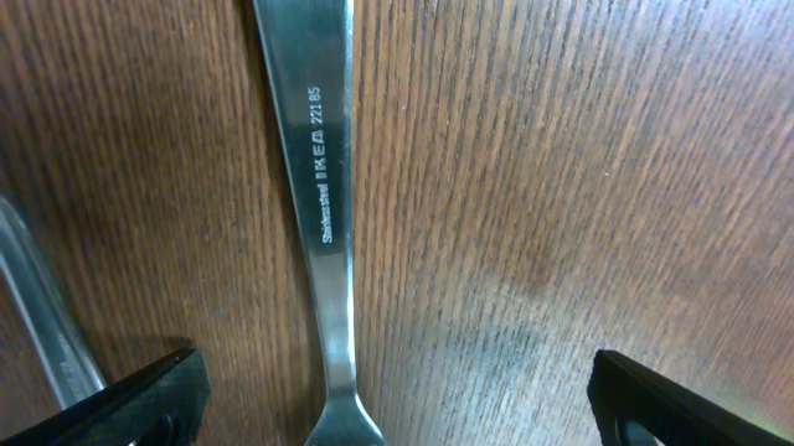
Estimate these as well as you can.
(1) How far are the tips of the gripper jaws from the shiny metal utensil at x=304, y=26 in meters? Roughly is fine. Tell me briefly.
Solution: About 0.07 m from the shiny metal utensil at x=304, y=26.
